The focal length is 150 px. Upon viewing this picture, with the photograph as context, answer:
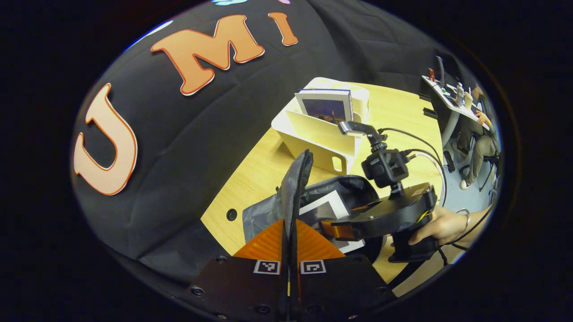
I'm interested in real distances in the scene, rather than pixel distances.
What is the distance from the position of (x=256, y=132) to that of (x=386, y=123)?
0.592 meters

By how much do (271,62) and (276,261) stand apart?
708 millimetres

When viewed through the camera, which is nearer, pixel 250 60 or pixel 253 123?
pixel 250 60

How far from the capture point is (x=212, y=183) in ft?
1.786

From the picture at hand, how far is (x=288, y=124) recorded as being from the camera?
0.472 metres

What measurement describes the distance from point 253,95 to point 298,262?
610 millimetres

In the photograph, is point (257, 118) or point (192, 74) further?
point (257, 118)

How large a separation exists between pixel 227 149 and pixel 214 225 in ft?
1.248

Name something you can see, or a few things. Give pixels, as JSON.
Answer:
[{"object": "desk", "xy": [456, 108]}, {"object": "grey schoolbag", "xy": [264, 215]}]

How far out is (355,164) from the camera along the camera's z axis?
0.452 meters

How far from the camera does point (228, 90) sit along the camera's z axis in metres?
0.415

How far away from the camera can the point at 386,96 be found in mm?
568

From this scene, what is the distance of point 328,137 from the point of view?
443 millimetres

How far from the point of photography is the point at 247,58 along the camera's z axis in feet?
1.269

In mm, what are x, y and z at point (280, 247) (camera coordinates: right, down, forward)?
(-4, 70, 89)

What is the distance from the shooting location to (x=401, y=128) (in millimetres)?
448

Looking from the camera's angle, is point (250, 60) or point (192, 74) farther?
point (250, 60)

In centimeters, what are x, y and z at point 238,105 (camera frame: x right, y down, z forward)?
(-18.2, -25.9, 48.6)
